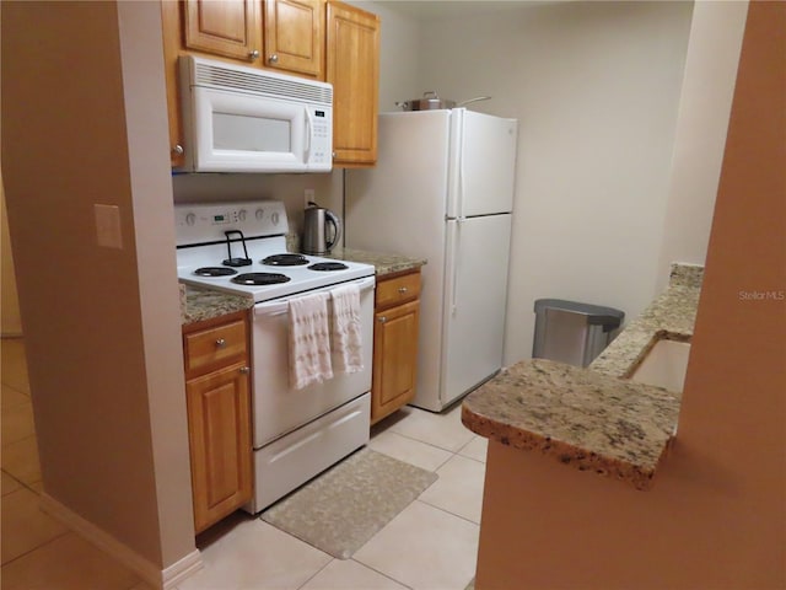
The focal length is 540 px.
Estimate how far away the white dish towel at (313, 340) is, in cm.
214.6
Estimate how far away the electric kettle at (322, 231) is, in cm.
289.6
